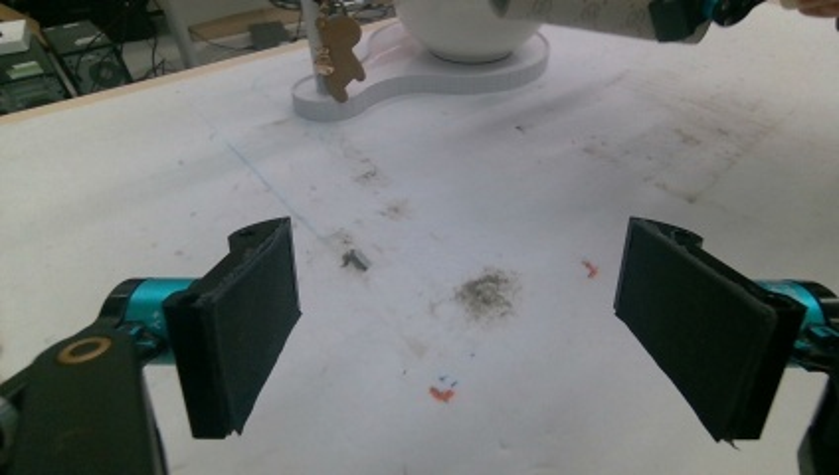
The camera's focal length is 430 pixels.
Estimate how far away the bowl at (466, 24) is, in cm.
34.9
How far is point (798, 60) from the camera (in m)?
0.41
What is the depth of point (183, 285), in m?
0.08
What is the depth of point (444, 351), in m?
0.18
